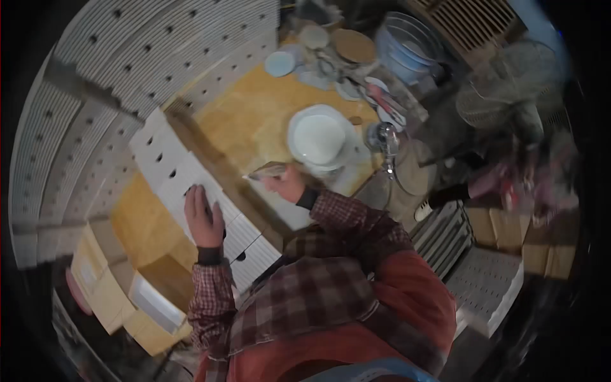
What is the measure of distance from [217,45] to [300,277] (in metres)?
0.59

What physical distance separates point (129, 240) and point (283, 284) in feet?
2.23

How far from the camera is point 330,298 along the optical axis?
215 mm

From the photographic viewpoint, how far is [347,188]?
613mm

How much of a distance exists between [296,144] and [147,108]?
47.1 centimetres

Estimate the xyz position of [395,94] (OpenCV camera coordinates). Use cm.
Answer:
(39.2, -36.2, 65.5)

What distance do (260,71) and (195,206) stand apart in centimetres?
48.1

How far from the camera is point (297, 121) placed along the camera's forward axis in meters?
0.56

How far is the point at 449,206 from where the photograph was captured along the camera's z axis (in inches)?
46.79

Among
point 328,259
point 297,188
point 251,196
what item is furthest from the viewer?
point 251,196

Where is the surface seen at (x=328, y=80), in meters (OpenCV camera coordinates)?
(0.105, -0.365, 0.613)

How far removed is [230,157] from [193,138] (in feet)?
0.45

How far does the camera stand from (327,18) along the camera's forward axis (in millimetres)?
559

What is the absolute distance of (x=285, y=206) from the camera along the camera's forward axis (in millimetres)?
619

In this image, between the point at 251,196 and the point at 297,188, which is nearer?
the point at 297,188

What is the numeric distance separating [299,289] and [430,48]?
102.3 cm

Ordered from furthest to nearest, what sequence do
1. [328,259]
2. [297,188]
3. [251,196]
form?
[251,196], [297,188], [328,259]

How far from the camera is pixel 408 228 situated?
4.177 ft

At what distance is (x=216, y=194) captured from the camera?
40.2 cm

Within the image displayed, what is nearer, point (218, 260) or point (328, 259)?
point (328, 259)

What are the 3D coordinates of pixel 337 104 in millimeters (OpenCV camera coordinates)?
(136, -274, 626)

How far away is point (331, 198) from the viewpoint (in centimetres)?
37.3
